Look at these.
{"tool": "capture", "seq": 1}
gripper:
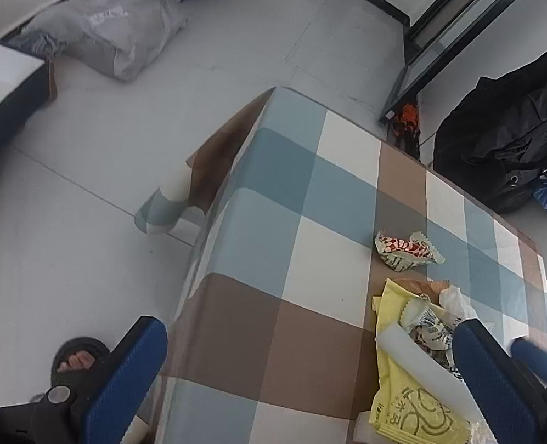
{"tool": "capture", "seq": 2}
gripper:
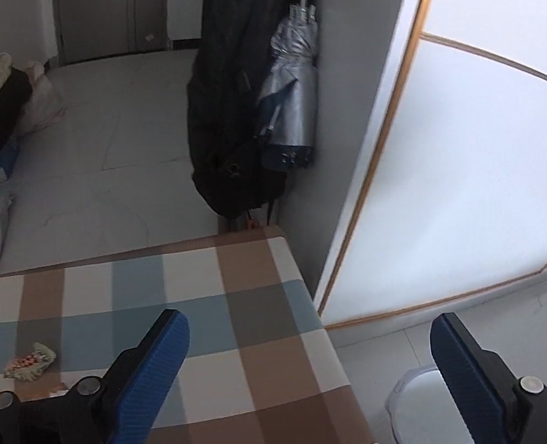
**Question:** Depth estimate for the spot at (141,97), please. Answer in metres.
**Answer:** 1.598 m

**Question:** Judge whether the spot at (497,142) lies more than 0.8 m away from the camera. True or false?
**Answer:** False

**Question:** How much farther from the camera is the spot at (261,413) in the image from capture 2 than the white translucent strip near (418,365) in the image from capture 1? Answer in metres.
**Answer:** 0.078 m

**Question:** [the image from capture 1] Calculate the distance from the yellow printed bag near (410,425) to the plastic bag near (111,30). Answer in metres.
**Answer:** 0.896 m

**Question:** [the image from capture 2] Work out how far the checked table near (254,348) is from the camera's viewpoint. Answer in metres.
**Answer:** 0.311 m

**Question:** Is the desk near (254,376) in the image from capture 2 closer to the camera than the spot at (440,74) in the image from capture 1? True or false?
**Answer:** True

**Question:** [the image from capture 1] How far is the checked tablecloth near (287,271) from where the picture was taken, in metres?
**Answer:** 0.212 m

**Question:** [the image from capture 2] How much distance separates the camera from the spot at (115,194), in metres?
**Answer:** 1.072 m

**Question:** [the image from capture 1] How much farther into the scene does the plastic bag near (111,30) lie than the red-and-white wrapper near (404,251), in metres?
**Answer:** 0.411 m

